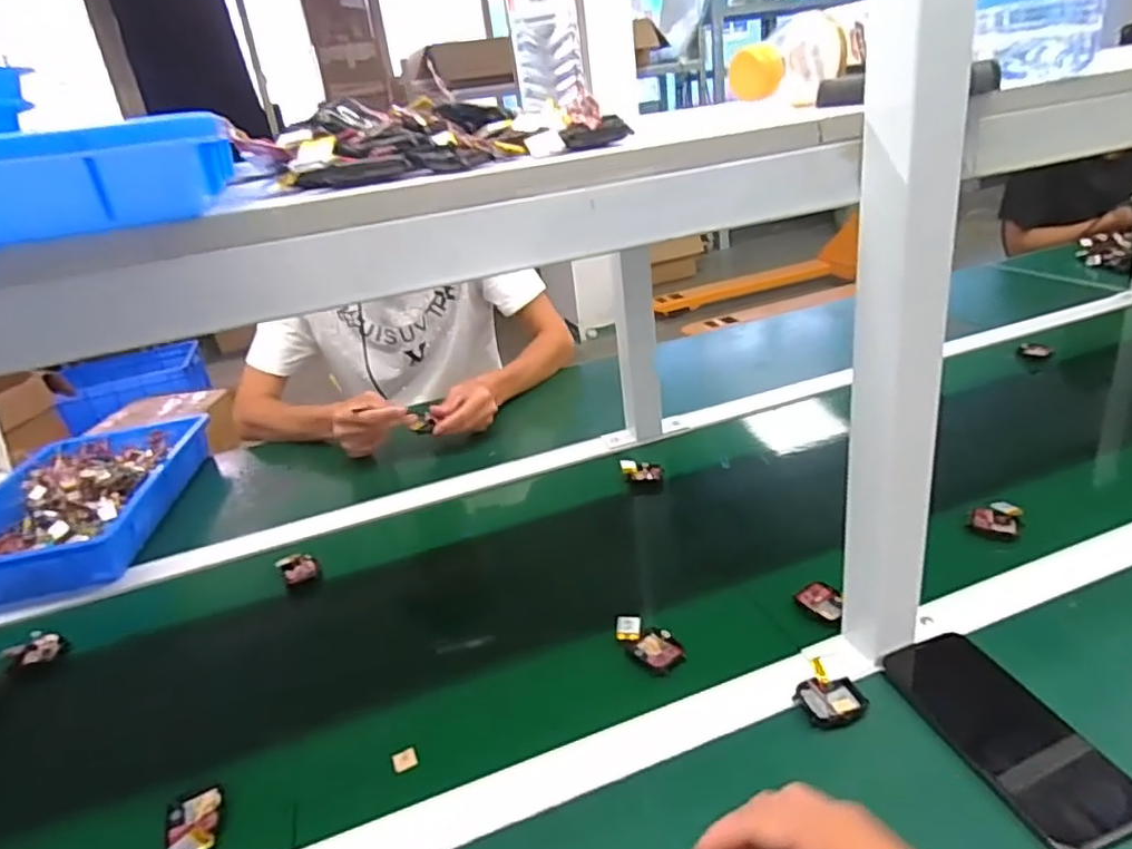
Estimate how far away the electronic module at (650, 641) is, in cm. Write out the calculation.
Edge pixels: (616, 619), (678, 666)
Real size ≈ 6.8 cm
Apparent size = √((678 - 616)² + (666 - 619)²) = 78 px
Focal length ≈ 670 px
Distance from the camera = focal length · real size / apparent size = 670 · 6.8 / 78 = 58.4 cm
